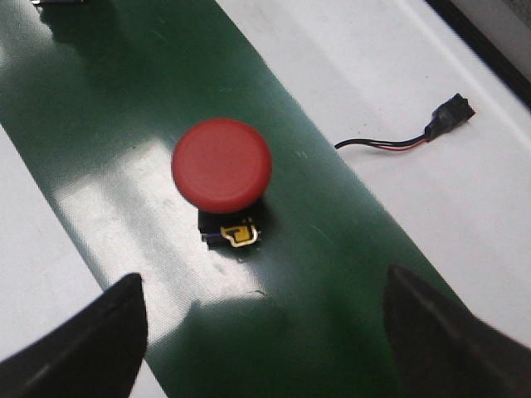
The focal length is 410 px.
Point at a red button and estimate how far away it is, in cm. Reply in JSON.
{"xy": [221, 157], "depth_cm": 16.1}
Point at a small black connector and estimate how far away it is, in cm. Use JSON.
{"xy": [454, 112], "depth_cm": 30.6}
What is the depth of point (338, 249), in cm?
22.1
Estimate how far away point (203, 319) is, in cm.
21.0
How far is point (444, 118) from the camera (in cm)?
30.6
